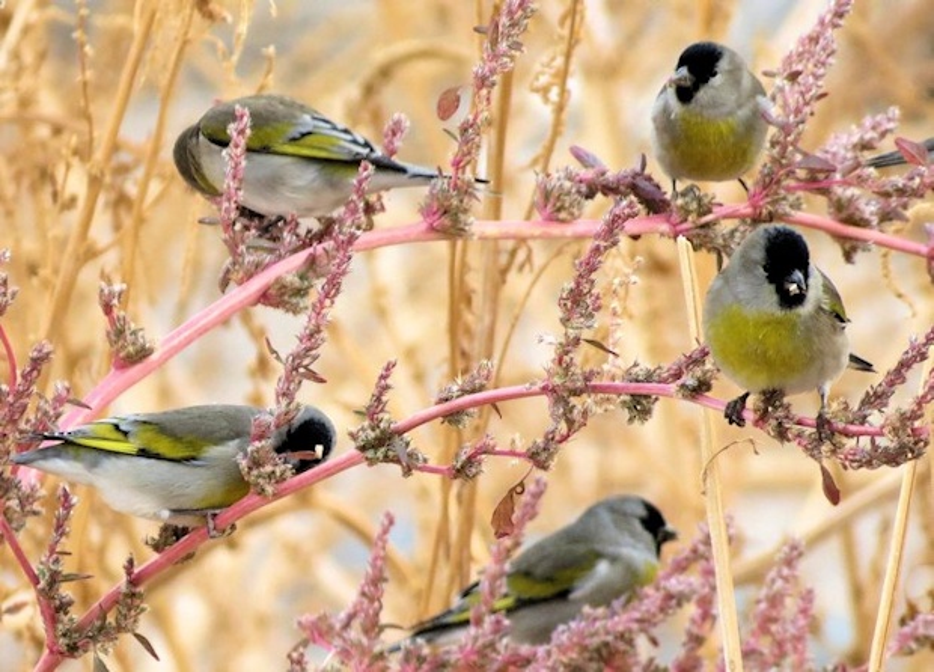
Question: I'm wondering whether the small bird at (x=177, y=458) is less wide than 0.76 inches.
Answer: no

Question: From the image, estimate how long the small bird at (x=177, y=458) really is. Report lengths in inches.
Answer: 4.1 inches end to end.

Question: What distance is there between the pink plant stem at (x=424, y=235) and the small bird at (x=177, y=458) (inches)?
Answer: Roughly 5.1 inches in a straight line.

